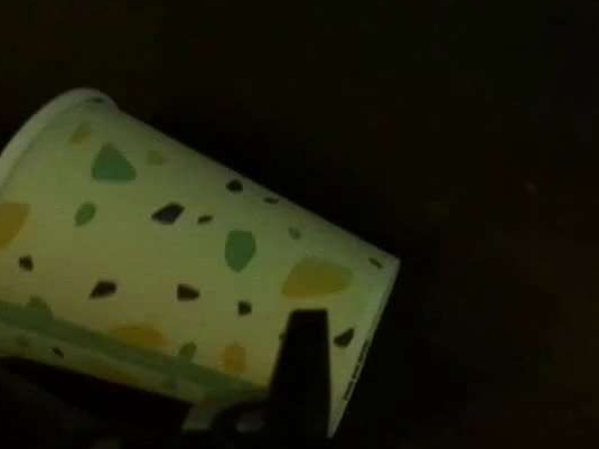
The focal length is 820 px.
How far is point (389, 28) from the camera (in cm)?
26.5
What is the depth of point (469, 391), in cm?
28.4
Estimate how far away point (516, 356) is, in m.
0.28
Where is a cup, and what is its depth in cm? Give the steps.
Position in the image: (143, 262)
Edge pixels: (130, 385), (214, 162)
Size in pixels = sqrt((214 - 130)^2 + (385 - 162)^2) = 238 px
True size ≈ 6.8 cm
Depth = focal length * true size / size in pixels = 820 * 6.8 / 238 = 23.4 cm
